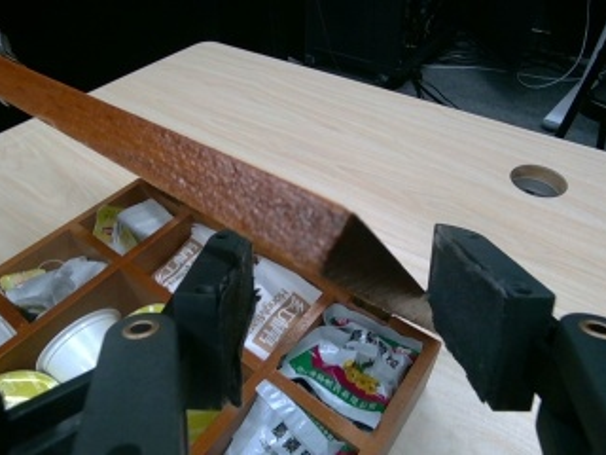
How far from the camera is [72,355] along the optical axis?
0.756ft

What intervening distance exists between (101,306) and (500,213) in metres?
0.323

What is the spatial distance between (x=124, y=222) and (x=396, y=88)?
1.698 meters

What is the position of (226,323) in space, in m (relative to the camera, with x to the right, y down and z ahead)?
(-0.014, 0.017, 0.074)

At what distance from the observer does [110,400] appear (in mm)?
52

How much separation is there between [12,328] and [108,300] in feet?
0.175

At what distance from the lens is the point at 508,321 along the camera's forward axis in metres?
0.069

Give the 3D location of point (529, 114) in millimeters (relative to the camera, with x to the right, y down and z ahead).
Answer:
(893, -445, 1608)

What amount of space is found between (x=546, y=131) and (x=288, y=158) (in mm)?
1460

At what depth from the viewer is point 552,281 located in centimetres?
30.4

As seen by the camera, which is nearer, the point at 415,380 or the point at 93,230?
the point at 415,380

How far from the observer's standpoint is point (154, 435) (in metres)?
0.047

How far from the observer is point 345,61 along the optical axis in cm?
171.6

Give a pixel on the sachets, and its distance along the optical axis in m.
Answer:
(341,364), 0.215 m

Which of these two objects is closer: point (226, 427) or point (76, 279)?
point (226, 427)

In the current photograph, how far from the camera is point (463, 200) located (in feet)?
1.218

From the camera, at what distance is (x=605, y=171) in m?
0.390
